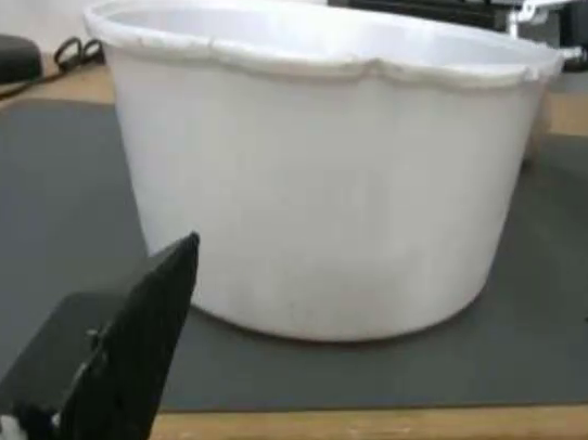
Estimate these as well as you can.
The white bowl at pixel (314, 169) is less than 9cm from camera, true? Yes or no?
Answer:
no
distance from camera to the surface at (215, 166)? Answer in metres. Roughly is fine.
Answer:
0.21m
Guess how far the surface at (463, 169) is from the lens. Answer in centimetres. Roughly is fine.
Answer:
20cm
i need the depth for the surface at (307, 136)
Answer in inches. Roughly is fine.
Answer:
7in
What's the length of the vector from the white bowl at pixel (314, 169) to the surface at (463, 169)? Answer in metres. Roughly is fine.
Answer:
0.06m
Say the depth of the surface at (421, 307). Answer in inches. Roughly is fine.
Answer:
9in
